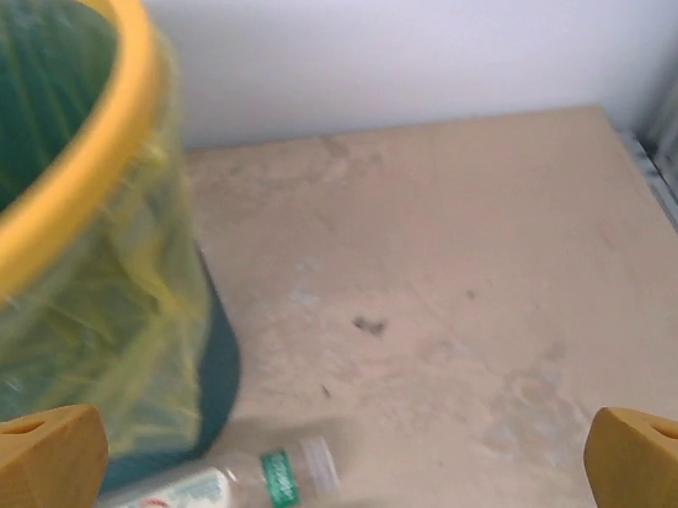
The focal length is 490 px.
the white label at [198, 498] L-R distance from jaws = 9.7 cm left
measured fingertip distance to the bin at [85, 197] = 12.1 cm
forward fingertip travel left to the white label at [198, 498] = 14.2 cm
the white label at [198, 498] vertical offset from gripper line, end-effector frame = 21.5 cm down
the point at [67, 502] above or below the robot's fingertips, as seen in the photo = below
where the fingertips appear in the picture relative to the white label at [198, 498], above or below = above
